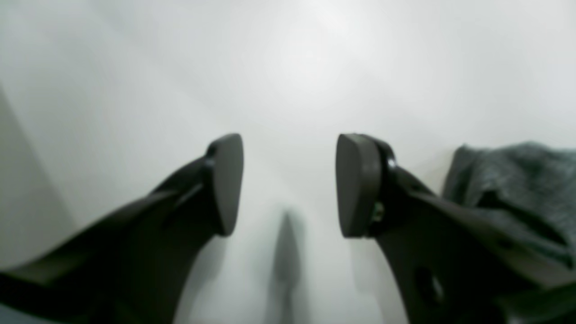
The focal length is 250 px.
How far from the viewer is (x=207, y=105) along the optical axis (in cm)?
17.1

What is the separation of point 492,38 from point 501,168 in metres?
0.10

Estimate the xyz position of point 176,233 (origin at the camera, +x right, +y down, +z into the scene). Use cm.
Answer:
(-3.5, 2.1, 7.3)

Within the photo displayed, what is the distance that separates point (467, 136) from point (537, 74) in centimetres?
8.1

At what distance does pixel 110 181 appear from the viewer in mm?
166

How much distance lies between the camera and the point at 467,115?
0.18 metres

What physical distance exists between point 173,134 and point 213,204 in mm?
107

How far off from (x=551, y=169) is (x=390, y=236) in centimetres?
16.6

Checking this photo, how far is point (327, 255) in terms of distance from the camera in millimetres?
176

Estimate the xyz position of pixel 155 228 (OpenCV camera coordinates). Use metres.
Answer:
(-0.037, 0.017, 0.065)

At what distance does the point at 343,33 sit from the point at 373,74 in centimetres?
3.6

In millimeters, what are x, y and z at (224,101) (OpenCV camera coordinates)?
(-48, -45, 171)

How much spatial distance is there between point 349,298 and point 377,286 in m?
0.02

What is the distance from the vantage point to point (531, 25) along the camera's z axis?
191 millimetres

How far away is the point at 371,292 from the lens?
0.18 meters

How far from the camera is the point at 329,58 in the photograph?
0.18 meters

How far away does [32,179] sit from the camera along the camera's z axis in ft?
0.53

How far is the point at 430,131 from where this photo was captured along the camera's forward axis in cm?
18.2
